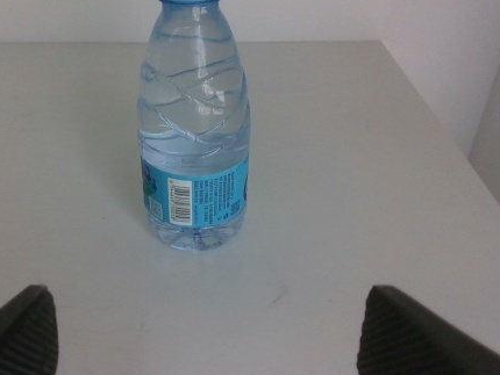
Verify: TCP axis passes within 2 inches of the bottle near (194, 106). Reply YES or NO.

YES.

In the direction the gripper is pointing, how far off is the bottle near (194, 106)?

164 millimetres.

